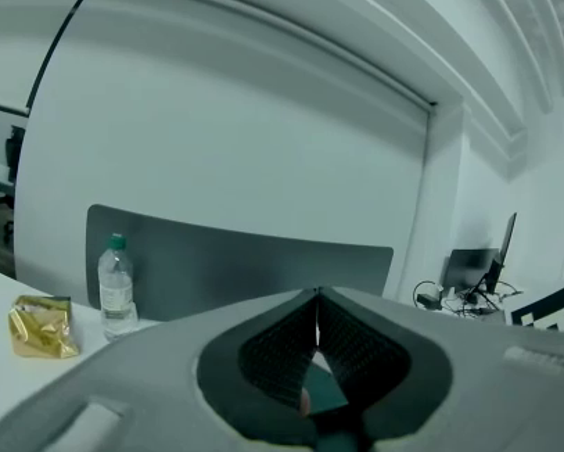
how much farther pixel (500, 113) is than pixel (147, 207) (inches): 8.2
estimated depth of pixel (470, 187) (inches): 34.9
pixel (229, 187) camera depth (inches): 27.9
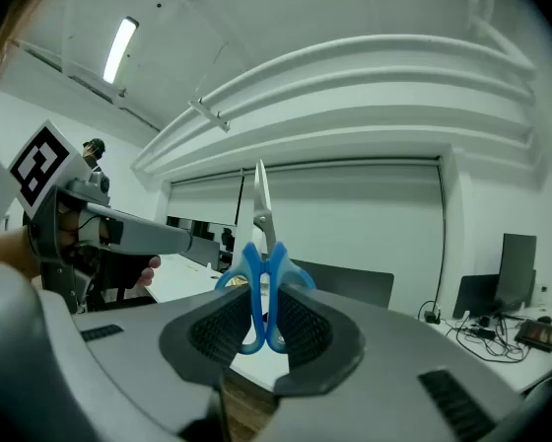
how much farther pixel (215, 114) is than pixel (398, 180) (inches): 6.0
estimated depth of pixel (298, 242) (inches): 47.2
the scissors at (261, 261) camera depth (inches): 4.1
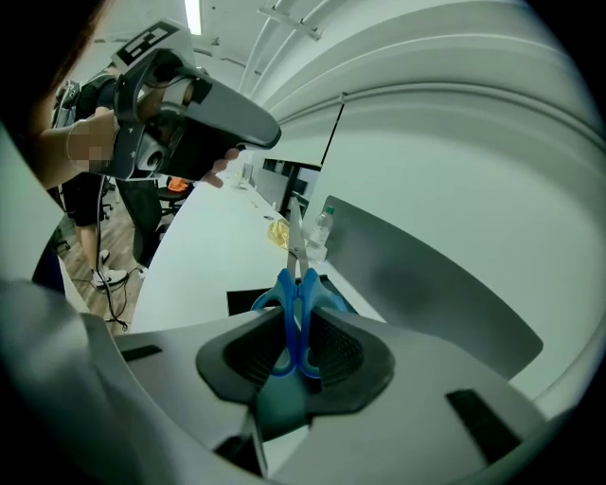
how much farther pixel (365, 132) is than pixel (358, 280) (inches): 10.2
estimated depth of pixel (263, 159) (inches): 94.2
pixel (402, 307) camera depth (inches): 12.8
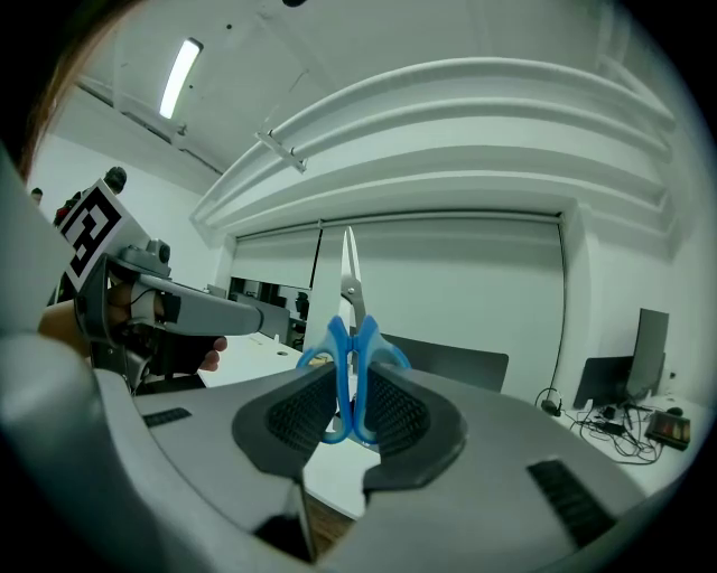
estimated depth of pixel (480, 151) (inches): 26.7
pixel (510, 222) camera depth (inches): 31.1
